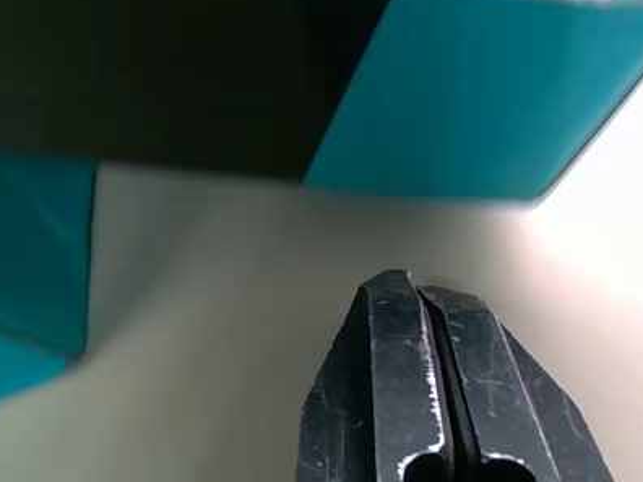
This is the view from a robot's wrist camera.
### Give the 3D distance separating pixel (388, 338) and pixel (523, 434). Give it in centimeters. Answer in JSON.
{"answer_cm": 1.8}

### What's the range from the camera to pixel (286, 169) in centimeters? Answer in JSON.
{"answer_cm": 8.0}

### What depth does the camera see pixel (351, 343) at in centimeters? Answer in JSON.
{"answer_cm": 7.4}

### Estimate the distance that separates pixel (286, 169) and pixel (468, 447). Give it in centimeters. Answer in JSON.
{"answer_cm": 3.9}

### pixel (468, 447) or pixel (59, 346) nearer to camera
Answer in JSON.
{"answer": "pixel (468, 447)"}

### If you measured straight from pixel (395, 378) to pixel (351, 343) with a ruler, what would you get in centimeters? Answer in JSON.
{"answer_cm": 0.9}

